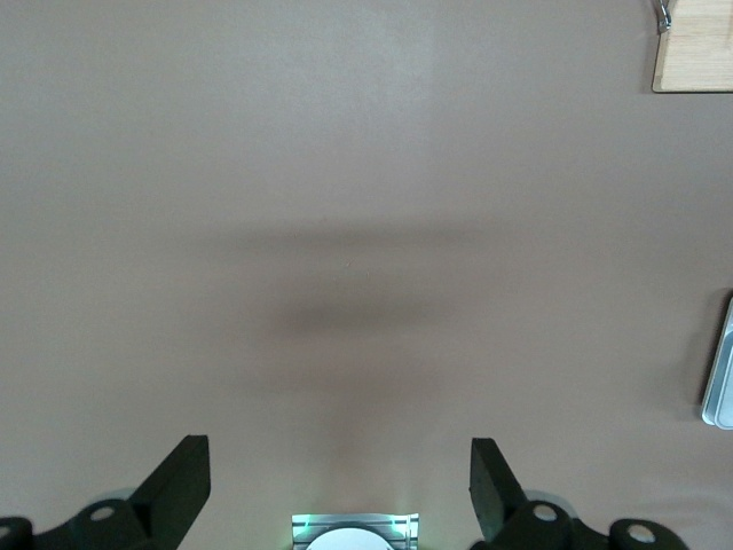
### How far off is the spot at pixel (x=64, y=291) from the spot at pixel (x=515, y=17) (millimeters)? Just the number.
616

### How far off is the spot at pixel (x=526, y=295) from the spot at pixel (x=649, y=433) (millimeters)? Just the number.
303

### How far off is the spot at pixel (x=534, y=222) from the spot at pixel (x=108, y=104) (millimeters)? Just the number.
505

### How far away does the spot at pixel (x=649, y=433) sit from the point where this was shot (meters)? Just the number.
0.643

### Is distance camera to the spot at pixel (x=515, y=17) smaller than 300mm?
No

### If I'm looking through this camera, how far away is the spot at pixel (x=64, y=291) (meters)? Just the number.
0.549

